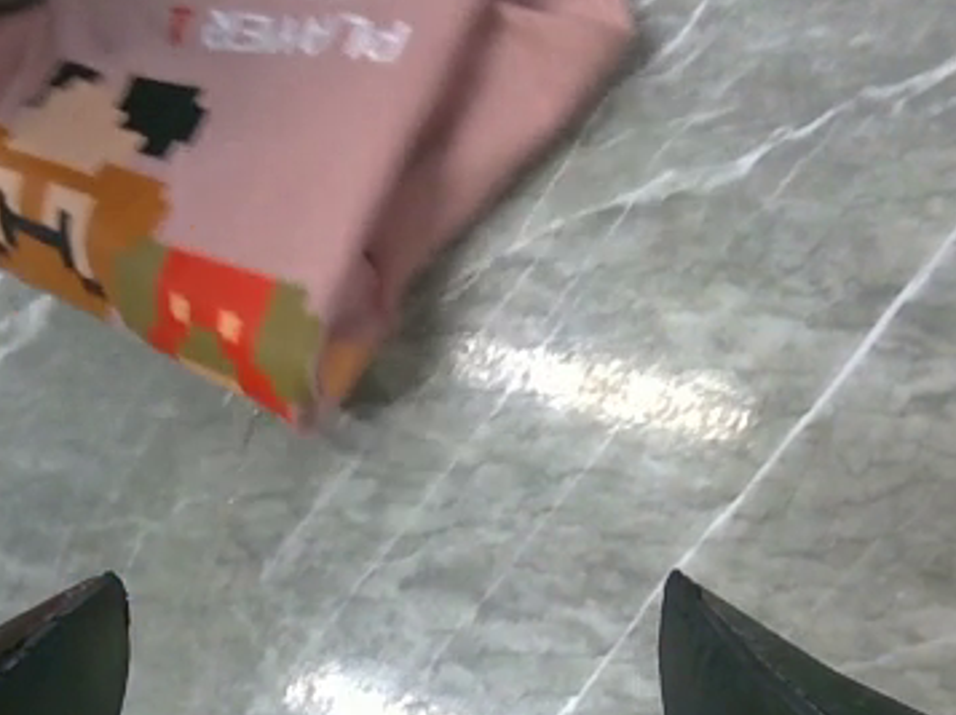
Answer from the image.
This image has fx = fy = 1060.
the pink cloth located at (301, 52) observed depth: 0.322 meters.
hand lateral shift for the pink cloth located at (301, 52): 0.035 meters left.
